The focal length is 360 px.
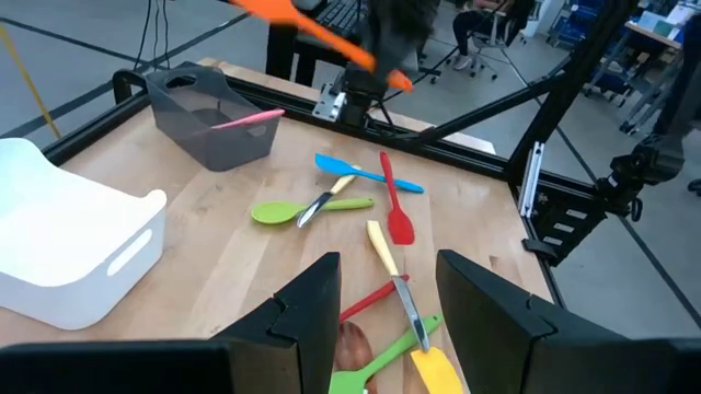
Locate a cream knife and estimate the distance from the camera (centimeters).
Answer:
[381, 245], 49.7 centimeters

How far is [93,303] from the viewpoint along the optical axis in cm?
31.3

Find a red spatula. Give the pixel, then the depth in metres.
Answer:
(395, 203), 0.590 metres

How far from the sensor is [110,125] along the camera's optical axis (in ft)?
1.831

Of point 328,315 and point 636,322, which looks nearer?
point 328,315

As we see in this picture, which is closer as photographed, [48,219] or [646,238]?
[48,219]

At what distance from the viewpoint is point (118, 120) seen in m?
0.575

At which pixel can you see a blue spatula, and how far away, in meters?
[349,170], 0.607 meters

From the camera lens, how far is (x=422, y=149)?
74.6cm

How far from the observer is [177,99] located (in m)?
0.636

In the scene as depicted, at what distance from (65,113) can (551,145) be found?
3737 mm

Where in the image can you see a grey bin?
[211, 120]

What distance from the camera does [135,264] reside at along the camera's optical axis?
0.354m

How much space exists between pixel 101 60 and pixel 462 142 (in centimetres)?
286.0

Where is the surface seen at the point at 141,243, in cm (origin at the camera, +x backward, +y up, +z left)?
(-34.9, -4.2, 20.9)

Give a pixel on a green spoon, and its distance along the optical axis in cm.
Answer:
(277, 213), 49.5 cm

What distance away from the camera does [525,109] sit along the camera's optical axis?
387.3 centimetres

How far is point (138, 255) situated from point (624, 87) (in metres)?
6.037

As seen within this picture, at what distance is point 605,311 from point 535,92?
5.621 ft

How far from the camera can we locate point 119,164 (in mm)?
507

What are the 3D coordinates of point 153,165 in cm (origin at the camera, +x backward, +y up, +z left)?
(-52.4, 5.2, 29.6)

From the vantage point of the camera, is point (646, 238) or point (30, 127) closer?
point (30, 127)
